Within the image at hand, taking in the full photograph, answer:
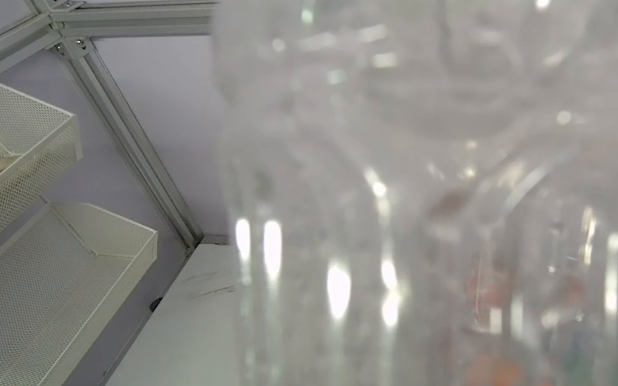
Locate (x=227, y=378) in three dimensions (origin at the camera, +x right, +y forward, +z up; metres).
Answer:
(-0.106, 0.688, -0.247)

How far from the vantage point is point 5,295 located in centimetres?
64.9

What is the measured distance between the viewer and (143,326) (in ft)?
2.656

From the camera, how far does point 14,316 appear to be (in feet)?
2.156

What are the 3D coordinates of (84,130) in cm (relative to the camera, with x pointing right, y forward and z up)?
(-31.1, 77.2, 8.5)

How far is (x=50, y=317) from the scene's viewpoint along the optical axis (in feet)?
2.271

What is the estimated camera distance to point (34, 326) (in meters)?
0.677

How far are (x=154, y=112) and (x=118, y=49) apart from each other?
9.7 cm

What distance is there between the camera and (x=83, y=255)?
731mm

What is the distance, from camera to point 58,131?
1.779 feet

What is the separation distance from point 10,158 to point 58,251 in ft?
0.433

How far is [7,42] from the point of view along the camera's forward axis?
65.3cm

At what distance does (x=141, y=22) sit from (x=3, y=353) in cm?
41.1

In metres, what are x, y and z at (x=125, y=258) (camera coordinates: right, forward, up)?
(-0.240, 0.714, -0.086)

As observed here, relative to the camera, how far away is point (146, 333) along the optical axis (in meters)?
0.797
